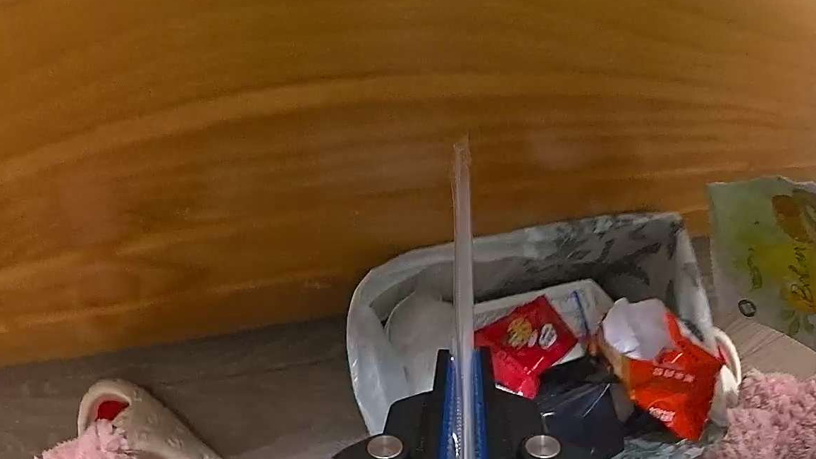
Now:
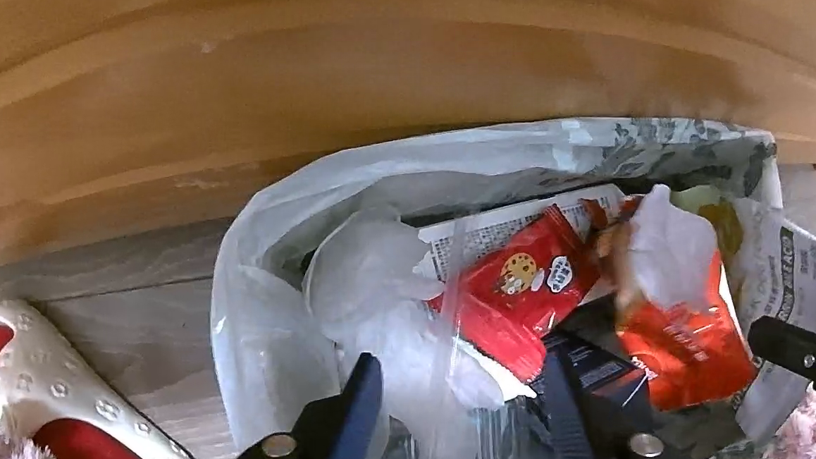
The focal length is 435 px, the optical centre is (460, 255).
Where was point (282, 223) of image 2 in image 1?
[383, 291]
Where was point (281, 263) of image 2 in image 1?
[378, 313]
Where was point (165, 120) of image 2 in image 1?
[324, 237]
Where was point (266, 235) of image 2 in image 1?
[375, 296]
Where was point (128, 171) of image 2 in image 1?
[284, 268]
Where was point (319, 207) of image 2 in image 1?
[400, 283]
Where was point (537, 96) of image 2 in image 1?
[505, 217]
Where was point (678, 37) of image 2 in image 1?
[565, 174]
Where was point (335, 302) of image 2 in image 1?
[405, 347]
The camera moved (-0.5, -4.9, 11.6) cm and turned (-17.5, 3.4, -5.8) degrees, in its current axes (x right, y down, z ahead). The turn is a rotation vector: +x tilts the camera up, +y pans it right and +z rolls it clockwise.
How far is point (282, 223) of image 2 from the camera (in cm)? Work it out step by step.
Match in image 1: (383, 291)
Lens distortion: too large to triangulate
Depth by eye ~ 11.5 cm
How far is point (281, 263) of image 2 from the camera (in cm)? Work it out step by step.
Match in image 1: (378, 313)
Lens distortion: too large to triangulate
Depth by eye ~ 13.8 cm
